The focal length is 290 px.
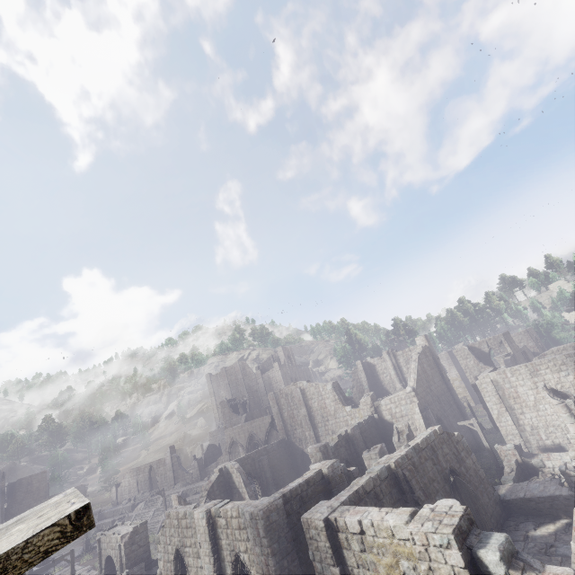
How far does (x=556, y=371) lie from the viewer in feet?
74.5

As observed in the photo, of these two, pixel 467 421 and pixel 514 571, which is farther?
pixel 467 421

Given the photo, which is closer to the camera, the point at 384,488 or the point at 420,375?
the point at 384,488

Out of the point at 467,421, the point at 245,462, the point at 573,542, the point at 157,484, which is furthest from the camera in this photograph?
the point at 157,484

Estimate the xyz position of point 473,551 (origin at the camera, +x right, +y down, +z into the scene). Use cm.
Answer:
(444, 628, 685)

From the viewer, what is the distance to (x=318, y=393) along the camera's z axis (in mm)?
35562

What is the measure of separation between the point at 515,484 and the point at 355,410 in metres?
15.7

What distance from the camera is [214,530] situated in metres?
15.3

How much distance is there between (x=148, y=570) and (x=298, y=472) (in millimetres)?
18350

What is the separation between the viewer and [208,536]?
15062mm

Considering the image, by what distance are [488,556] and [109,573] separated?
34238 mm

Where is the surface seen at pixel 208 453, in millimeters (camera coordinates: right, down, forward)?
(-13629, 28738, 49844)

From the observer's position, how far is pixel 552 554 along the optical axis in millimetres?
13367

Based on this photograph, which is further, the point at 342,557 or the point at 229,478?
the point at 229,478

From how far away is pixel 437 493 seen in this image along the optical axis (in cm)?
1452

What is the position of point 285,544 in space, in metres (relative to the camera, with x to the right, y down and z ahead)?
(-0.10, 11.16, 12.51)

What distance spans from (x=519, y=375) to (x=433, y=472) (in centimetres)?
1530

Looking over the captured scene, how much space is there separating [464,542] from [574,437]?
19.2 metres

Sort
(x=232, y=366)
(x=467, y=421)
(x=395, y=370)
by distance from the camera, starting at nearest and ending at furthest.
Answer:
(x=467, y=421), (x=395, y=370), (x=232, y=366)

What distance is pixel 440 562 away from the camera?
7109 mm

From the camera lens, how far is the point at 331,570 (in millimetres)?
9727

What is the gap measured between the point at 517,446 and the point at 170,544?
25.6 metres

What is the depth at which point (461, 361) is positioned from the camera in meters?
39.6
